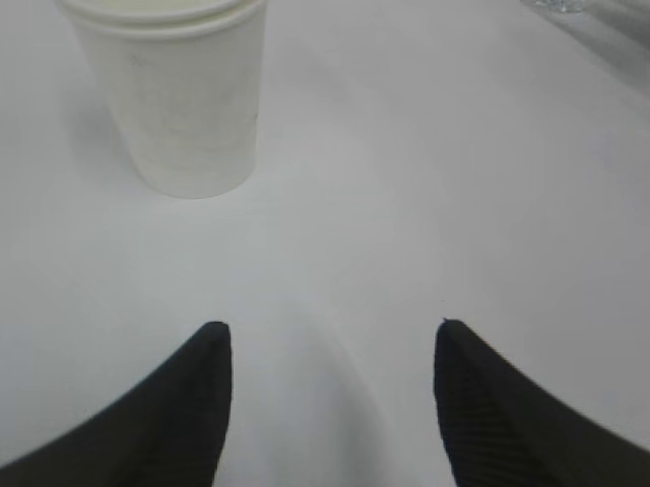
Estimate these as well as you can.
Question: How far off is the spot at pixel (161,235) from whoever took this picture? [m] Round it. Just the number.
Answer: 0.19

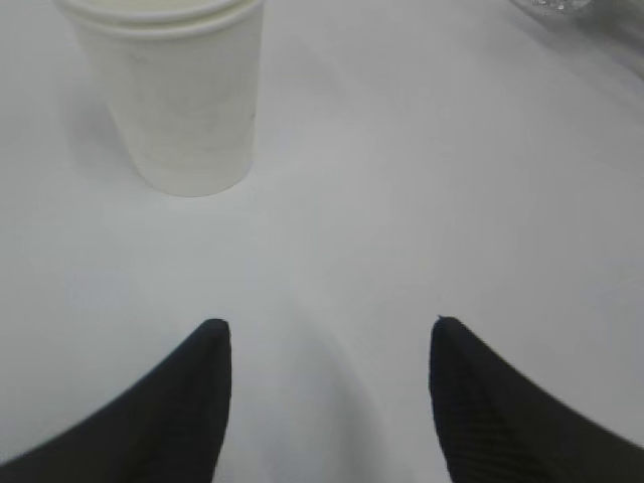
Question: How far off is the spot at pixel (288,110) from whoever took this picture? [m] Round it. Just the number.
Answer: 0.25

